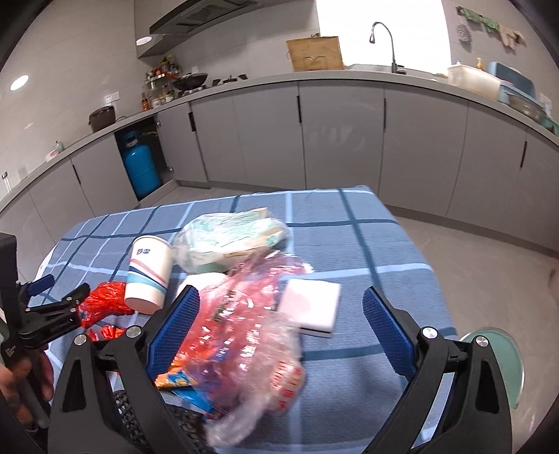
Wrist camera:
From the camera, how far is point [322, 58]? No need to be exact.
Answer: I'd say 1055 millimeters.
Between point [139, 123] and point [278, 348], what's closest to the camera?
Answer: Point [278, 348].
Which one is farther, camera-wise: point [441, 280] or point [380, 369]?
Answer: Point [441, 280] is the more distant one.
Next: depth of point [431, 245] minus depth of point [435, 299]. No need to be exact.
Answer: It's 703 millimeters deeper.
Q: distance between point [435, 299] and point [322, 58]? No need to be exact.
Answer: That's roughly 1476 millimeters.
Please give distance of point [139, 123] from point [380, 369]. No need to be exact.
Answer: The distance is about 2138 millimeters.
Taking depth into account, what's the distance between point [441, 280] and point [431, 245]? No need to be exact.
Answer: My estimate is 225 millimeters.
